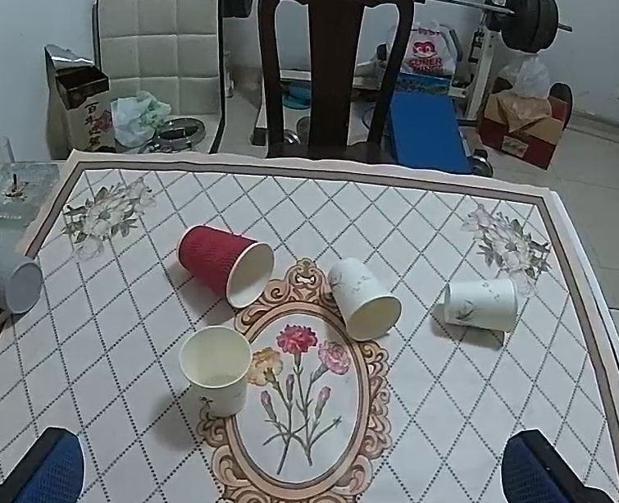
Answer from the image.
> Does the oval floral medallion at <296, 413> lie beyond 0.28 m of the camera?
Yes
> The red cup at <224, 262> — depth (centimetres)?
61.3 cm
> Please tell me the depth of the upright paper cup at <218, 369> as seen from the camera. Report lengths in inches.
20.3 in
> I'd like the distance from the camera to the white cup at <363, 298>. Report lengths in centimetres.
59.8 cm
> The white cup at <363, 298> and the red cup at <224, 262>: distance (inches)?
6.8 in
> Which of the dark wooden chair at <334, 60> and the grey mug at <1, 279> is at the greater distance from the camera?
The dark wooden chair
